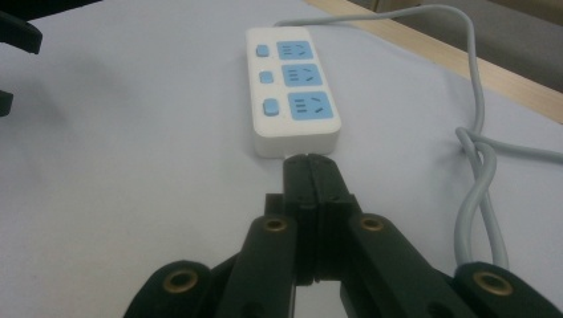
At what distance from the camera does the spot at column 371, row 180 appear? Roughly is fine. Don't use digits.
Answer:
Twenty-three centimetres
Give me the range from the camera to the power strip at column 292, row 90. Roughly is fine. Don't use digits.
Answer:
Twenty-five centimetres
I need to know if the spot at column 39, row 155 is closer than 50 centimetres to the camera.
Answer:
Yes
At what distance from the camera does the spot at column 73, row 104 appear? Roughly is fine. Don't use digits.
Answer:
Twenty-seven centimetres
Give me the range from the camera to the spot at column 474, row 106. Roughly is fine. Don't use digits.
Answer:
Twenty-nine centimetres
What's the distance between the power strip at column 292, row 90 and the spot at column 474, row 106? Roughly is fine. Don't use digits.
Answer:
Nineteen centimetres
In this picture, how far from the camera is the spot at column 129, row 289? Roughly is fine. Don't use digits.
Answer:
Eighteen centimetres
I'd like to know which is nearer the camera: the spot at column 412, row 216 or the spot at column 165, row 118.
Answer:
The spot at column 412, row 216
